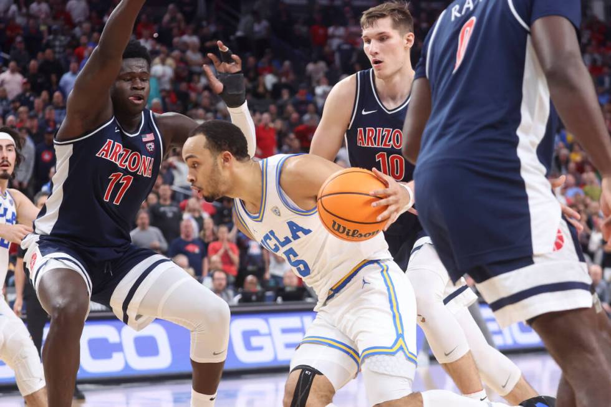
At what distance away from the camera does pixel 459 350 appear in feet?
15.4

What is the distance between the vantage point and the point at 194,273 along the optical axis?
36.9ft

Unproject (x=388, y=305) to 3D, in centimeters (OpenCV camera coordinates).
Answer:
(43, 52, 400)

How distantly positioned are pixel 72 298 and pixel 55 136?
3.70ft

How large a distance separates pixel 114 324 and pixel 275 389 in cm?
218

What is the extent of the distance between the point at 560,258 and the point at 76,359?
2.97 m

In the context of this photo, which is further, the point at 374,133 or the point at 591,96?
the point at 374,133

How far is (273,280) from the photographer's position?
11977mm

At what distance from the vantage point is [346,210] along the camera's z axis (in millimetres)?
3703

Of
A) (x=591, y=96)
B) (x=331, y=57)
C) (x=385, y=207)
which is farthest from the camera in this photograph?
(x=331, y=57)

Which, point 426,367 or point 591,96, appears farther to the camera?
point 426,367

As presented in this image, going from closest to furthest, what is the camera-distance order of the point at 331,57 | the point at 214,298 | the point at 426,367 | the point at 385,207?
the point at 385,207 → the point at 214,298 → the point at 426,367 → the point at 331,57

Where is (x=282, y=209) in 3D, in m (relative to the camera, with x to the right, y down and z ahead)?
(-0.12, 0.03, 4.10)

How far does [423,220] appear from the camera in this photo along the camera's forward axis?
2.95 meters

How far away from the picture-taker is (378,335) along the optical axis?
3852 mm

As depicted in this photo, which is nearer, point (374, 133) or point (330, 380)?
point (330, 380)

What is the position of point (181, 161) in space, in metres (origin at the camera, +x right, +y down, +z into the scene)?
(-2.16, -0.74, 13.62)

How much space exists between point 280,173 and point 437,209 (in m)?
1.46

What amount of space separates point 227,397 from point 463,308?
3.38 m

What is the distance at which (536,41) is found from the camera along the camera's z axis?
259 cm

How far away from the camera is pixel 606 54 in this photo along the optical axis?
944 inches

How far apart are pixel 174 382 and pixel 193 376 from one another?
434 centimetres

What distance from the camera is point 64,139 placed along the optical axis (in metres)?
4.93
